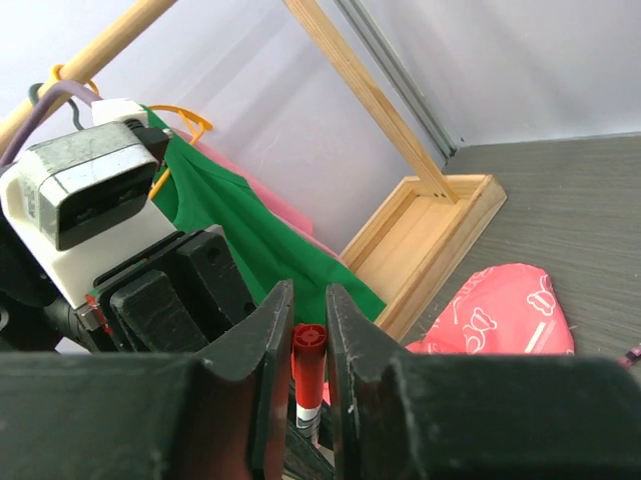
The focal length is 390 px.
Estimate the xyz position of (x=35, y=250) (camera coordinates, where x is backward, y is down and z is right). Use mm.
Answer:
(-159, 2, -114)

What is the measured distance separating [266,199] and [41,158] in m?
0.605

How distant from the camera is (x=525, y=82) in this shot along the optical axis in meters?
0.656

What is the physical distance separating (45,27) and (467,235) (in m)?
0.735

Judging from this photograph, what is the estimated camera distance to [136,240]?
7.15 inches

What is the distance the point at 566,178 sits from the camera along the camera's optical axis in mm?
603

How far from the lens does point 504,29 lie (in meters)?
0.607

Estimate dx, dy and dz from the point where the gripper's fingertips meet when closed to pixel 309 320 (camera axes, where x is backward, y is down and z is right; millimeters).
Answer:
(-524, 112, -7)

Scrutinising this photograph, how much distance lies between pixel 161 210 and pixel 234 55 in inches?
14.89

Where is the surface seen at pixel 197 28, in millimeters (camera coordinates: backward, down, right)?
(-683, -379, -206)

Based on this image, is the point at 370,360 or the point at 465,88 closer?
the point at 370,360

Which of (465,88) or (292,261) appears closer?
(292,261)

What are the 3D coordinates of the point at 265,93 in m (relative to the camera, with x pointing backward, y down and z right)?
(-0.750, -0.289, -0.094)

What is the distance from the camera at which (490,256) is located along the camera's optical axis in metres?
0.597

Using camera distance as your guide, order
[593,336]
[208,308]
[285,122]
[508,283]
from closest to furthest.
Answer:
[208,308], [593,336], [508,283], [285,122]

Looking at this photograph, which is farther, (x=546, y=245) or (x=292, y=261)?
(x=292, y=261)

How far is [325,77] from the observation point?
792mm

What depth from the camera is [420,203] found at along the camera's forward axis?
2.694ft

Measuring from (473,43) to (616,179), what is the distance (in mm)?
321

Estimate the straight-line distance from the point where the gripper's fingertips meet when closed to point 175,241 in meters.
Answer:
0.077

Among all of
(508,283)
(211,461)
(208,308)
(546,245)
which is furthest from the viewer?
(546,245)

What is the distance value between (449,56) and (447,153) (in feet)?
0.846

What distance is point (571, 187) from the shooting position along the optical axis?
0.584 metres

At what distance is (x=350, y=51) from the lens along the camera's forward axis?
609 mm

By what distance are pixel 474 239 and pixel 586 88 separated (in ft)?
0.917

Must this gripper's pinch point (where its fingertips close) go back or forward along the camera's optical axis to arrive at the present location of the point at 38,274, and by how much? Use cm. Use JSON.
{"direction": "forward", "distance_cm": 6.1}

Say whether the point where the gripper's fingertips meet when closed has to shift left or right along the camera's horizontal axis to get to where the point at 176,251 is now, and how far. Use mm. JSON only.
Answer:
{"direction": "left", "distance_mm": 62}
